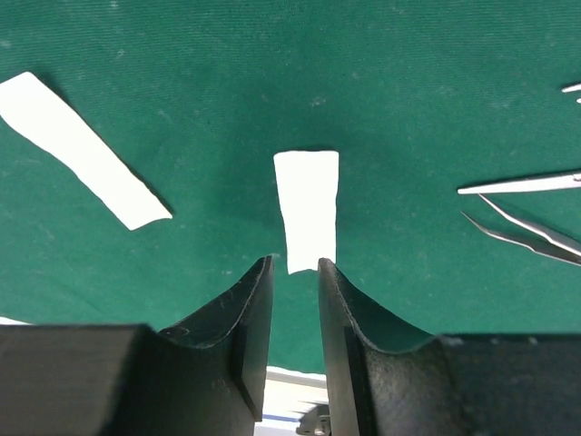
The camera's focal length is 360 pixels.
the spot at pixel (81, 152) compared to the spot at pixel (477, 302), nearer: The spot at pixel (81, 152)
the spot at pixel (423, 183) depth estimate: 14.2 cm
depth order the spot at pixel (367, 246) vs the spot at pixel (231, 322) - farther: The spot at pixel (367, 246)
